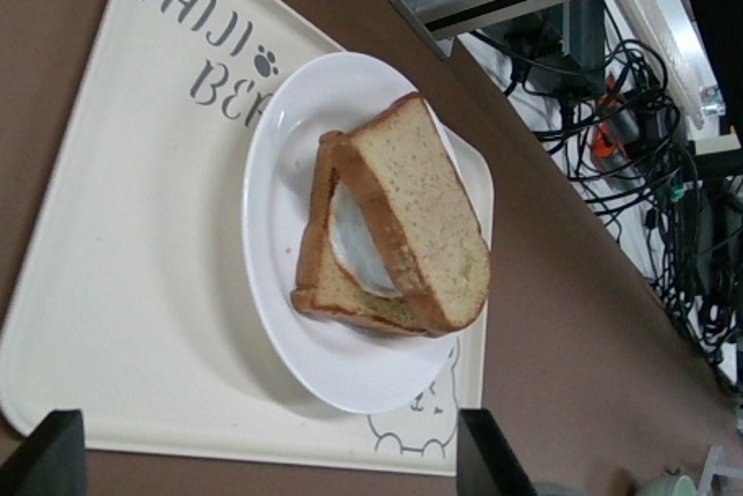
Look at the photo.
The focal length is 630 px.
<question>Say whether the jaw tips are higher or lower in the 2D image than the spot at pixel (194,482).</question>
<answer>higher</answer>
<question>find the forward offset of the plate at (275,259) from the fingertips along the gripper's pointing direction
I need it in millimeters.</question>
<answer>214</answer>
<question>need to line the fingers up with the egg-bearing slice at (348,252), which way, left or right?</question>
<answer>right</answer>
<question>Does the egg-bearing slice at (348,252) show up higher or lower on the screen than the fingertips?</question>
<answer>higher</answer>
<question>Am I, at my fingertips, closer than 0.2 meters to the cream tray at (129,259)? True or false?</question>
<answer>true</answer>
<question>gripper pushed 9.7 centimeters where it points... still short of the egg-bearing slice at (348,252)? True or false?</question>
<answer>true</answer>
